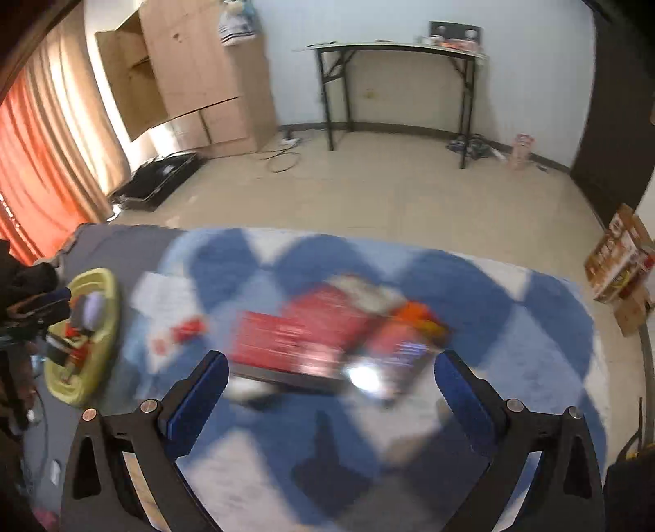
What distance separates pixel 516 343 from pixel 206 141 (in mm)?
2274

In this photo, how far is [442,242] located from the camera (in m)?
0.995

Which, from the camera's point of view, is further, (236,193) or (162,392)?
(236,193)

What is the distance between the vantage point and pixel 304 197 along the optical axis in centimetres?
127.3

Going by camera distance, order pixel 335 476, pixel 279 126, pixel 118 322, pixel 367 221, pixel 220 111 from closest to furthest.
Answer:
pixel 335 476 < pixel 118 322 < pixel 367 221 < pixel 220 111 < pixel 279 126

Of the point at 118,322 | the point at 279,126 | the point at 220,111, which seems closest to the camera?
the point at 118,322

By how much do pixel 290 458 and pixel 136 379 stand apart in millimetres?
222

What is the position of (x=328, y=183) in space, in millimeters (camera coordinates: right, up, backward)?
(19, 526, -1324)

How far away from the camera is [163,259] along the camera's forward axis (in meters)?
0.376

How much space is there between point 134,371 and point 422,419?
0.356 m

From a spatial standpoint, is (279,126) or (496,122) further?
(279,126)

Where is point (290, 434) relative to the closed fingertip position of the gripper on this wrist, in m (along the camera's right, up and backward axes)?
(-0.037, -0.120, -0.094)

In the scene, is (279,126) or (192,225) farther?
(279,126)

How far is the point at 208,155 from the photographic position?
6.085 feet

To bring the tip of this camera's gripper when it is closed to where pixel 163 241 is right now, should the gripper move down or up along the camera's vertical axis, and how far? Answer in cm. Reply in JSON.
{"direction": "up", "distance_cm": 10.8}

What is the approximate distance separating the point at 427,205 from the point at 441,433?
44.55 inches

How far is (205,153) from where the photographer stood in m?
1.833

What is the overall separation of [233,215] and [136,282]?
991mm

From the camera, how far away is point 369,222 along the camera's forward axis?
1.110 m

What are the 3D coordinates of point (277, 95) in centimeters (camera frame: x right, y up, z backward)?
(-39.6, 153.1, -169.1)

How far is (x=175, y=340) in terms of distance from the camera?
0.285 meters

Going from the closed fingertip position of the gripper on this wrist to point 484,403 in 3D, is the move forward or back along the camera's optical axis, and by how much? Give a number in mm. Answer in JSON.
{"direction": "back", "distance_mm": 64}

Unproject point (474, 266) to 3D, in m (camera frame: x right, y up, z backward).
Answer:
(0.188, 0.016, -0.282)

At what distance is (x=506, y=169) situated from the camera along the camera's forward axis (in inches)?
50.15

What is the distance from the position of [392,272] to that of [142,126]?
238.8 centimetres

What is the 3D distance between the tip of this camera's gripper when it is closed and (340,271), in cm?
19.3

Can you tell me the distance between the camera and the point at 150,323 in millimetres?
301
